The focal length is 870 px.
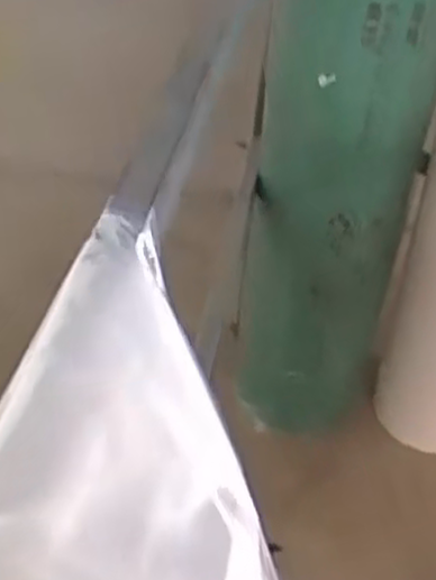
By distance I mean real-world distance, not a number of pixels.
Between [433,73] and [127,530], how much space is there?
113.4 cm

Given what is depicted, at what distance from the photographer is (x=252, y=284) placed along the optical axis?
151.1 cm

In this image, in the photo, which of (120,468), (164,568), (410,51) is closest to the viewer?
(164,568)

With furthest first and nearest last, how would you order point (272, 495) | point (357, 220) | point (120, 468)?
point (272, 495) → point (357, 220) → point (120, 468)

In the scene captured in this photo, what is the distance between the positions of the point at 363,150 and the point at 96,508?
111.0cm

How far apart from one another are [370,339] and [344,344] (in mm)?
51

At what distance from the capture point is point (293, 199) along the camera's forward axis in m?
1.406

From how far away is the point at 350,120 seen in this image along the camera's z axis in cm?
130.0

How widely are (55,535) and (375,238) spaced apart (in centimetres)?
126.2

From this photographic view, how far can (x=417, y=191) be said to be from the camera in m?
1.445

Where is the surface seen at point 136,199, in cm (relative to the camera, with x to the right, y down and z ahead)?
(-4.6, -5.1, 49.0)

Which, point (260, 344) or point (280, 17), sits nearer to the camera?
point (280, 17)

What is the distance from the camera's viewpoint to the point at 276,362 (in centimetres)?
162.6

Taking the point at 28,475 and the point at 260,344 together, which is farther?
the point at 260,344

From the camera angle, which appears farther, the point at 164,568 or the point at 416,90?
the point at 416,90

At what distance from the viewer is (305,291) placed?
1.552 meters

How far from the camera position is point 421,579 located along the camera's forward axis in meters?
1.535

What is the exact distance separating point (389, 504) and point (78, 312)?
4.359 ft

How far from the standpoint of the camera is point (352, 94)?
1.270 meters

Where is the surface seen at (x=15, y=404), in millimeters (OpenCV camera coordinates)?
(-81, 46, 353)

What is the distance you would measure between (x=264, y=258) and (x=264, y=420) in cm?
35.1

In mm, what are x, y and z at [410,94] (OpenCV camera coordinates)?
(292, -296, 1317)

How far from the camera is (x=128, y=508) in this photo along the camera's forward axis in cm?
32.6
